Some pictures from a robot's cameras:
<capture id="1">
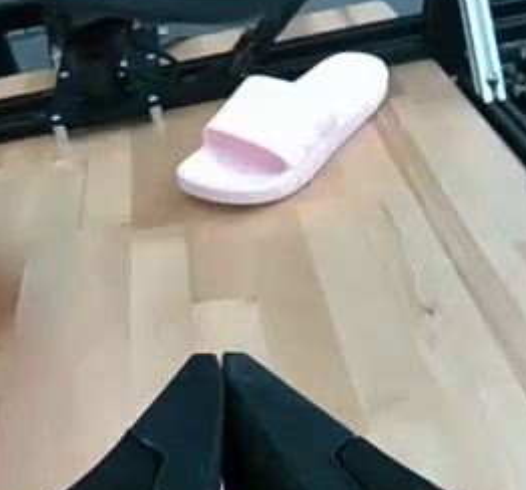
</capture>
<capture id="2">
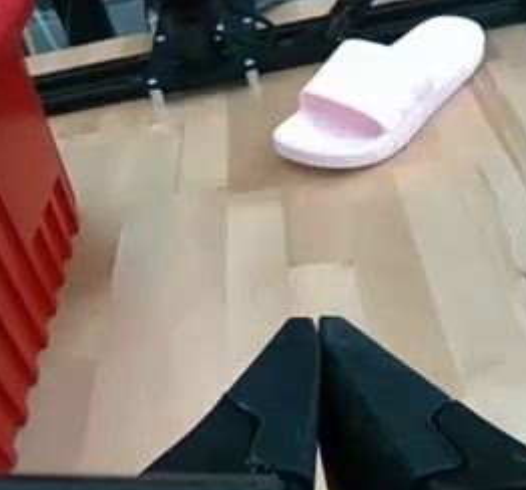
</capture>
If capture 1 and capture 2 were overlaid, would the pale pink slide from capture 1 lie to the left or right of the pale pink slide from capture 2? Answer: left
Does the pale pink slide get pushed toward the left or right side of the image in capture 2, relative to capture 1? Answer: right
